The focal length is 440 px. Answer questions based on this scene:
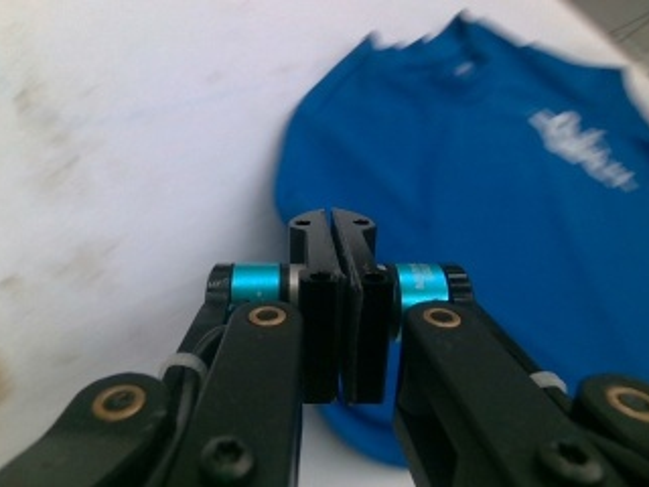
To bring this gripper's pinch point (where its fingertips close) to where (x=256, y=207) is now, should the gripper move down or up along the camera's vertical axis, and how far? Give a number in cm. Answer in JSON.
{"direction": "up", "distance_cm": 2.3}

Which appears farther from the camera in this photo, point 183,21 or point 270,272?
point 183,21

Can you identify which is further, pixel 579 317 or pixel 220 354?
pixel 579 317

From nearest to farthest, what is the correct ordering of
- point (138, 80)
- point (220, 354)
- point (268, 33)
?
point (220, 354) → point (138, 80) → point (268, 33)

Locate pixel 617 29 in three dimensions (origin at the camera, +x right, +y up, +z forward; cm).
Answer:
(188.1, 138.1, 297.8)

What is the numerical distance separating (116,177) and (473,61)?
28.0 centimetres

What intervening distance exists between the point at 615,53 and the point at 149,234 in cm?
58.9

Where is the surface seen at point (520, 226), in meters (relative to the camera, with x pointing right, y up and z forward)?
(0.110, 0.010, 0.258)

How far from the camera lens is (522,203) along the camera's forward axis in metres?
0.271

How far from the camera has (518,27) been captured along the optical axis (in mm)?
441

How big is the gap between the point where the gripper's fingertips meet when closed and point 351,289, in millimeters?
25

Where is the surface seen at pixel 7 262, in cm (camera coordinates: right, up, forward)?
(-10.1, -0.6, 13.2)

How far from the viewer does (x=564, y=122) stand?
355 millimetres

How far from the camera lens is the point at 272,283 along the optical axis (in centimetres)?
9.0

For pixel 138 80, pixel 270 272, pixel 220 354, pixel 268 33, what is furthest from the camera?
pixel 268 33

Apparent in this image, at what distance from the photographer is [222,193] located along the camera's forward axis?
18.3cm

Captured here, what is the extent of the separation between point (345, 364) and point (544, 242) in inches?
8.20

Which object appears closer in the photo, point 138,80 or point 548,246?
point 138,80

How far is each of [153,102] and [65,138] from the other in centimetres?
4.3

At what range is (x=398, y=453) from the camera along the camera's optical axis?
15.3cm

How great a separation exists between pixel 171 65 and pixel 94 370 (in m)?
0.150

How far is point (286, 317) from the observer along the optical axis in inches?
2.98

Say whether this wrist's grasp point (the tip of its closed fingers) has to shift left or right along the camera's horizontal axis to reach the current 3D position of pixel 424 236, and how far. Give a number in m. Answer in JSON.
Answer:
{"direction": "right", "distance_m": 0.048}

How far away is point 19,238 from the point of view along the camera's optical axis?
13.7 centimetres

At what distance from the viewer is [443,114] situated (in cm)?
28.4

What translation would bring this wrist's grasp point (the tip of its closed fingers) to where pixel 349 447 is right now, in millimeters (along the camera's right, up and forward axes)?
(8, -62, 37)

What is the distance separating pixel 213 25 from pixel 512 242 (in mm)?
203
